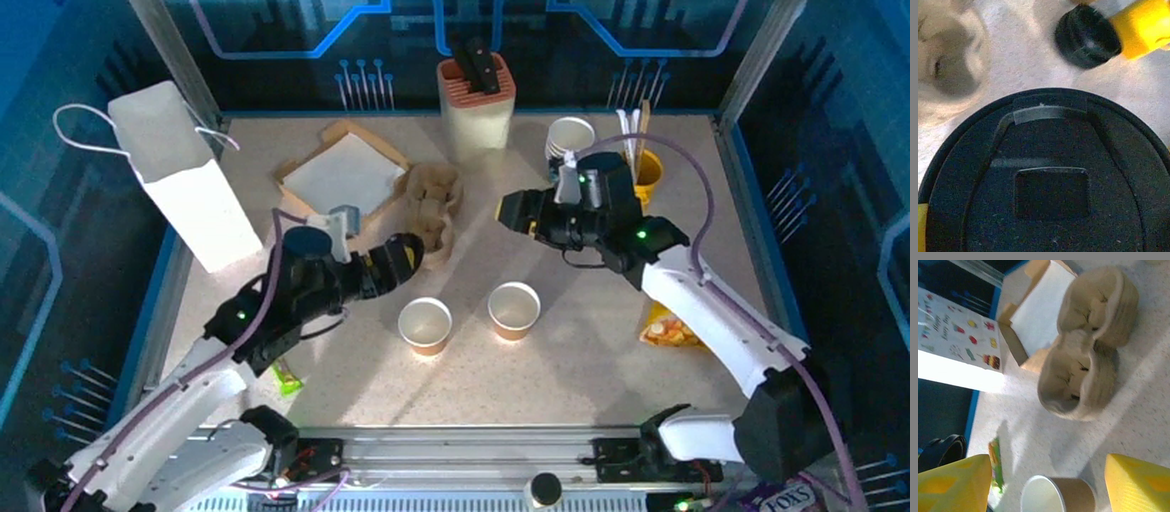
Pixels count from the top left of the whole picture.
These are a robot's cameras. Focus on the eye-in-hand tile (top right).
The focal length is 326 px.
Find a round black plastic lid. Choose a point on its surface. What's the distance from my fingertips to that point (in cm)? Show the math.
Where the fingertips would meet: pixel (1053, 228), depth ≈ 9.3 cm
Round black plastic lid: pixel (1088, 37), depth ≈ 42.8 cm
Forward = object depth - fingertip depth = 42.8 - 9.3 = 33.5 cm
Right of the fingertips ≈ 5.0 cm
Down from the fingertips ≈ -12.8 cm
Distance = √(forward² + right² + down²) = √(33.5² + 5.0² + (-12.8)²) = 36.2 cm
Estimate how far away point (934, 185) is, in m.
0.091
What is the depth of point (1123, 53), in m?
0.575
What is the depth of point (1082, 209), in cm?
9.0
